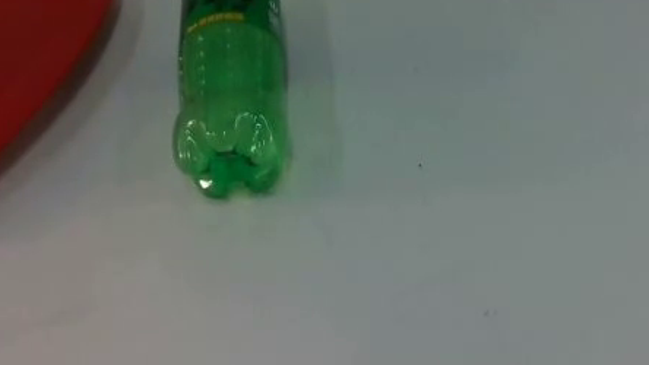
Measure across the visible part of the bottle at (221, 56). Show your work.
True size ≈ 6.1 cm
Edges: (180, 56), (285, 56)
Apparent size = 285 − 180 = 105 px
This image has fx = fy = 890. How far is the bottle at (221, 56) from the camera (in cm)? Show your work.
Distance from the camera = focal length × true size / apparent size = 890 × 6.1 / 105 = 51.7 cm
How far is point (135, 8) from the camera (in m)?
0.639
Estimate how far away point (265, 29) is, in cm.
54.1
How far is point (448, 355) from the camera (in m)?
0.443
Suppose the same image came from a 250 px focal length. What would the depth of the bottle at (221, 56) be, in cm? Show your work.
Distance from the camera = focal length × true size / apparent size = 250 × 6.1 / 105 = 14.5 cm
